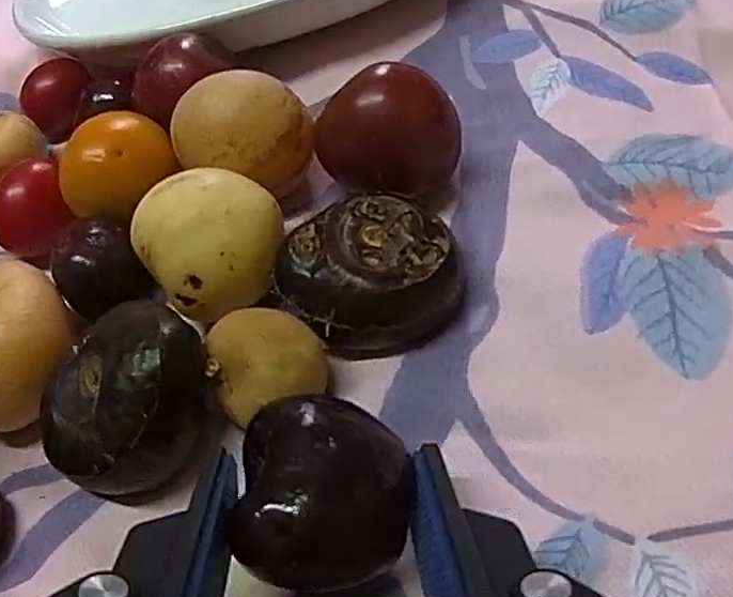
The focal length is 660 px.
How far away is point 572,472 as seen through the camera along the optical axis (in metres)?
0.127

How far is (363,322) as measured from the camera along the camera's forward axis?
0.147 meters

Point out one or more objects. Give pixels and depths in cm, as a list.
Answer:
- glossy dark purple plum (317,490): 10.3 cm

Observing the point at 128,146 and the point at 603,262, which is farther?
the point at 128,146

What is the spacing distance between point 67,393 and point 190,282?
41 millimetres

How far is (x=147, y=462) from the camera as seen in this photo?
0.424 ft

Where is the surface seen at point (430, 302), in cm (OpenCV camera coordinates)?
(1.4, 0.1, 14.8)

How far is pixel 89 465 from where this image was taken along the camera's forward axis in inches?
5.01

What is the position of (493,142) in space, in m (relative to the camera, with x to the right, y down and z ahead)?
(0.038, -0.046, 0.190)

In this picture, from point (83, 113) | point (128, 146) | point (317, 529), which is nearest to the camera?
point (317, 529)

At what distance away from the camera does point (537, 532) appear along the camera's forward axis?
12.2 cm

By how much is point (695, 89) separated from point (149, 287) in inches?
7.01

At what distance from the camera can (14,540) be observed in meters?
0.137

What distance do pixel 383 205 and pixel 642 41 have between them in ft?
0.413

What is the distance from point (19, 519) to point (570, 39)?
0.745 ft

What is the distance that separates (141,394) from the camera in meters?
0.127

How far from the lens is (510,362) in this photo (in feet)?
0.483

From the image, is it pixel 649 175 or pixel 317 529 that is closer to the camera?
pixel 317 529
